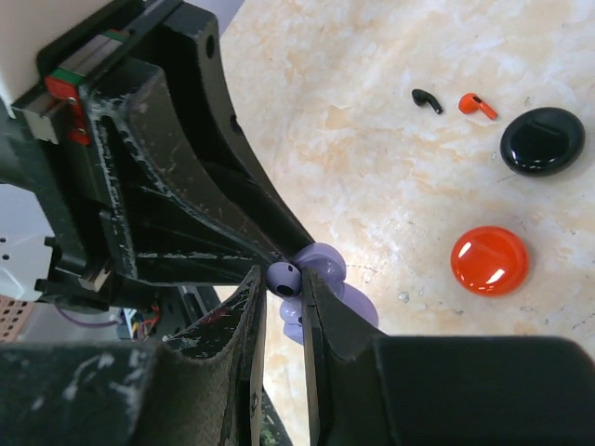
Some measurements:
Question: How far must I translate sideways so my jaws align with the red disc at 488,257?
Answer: From here, 13.3 centimetres right.

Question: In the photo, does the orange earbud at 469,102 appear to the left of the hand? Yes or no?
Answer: No

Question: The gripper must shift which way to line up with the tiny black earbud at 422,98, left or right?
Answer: That's right.

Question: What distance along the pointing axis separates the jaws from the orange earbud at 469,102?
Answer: About 18.1 centimetres.

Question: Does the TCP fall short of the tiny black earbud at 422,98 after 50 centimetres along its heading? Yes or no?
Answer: No

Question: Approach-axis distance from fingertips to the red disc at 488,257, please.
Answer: Looks like 6.0 centimetres.

